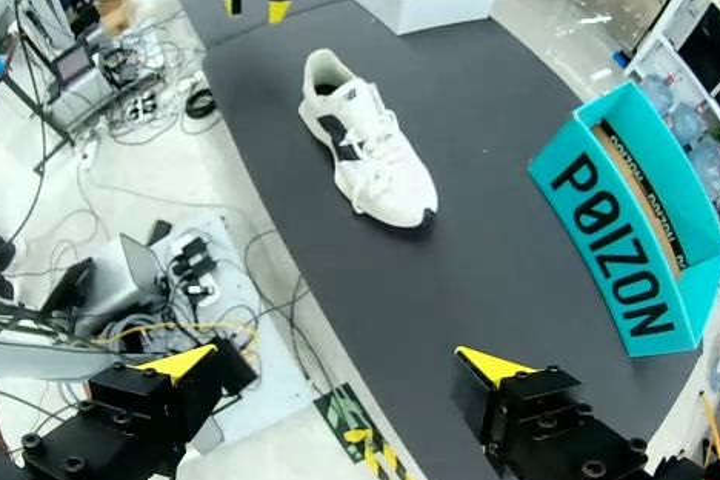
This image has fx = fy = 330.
Q1. How wide must the gripper open to fit around the shoe? Report lengths in centimetres. Reply in plain English.
A1. Somewhere near 10.5 centimeters.

Q2. Checking: how far is the shoe from my camera right now? Report lengths in centimetres. Reply in plain English.
A2. Roughly 41.2 centimeters from the viewpoint.

